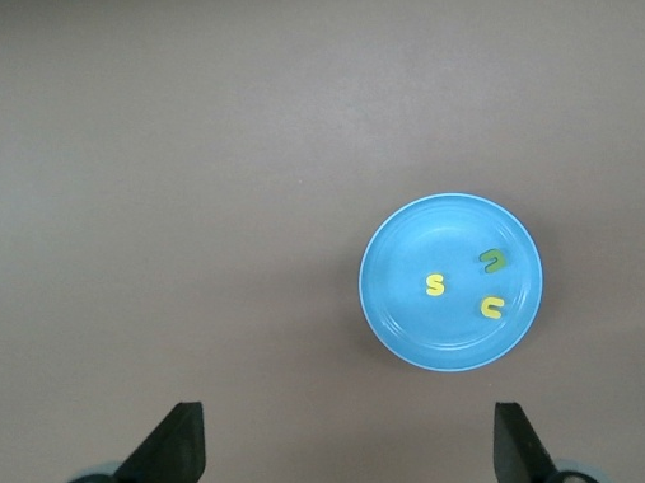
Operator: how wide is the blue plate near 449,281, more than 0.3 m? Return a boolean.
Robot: False
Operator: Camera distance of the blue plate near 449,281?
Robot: 54.8 cm.
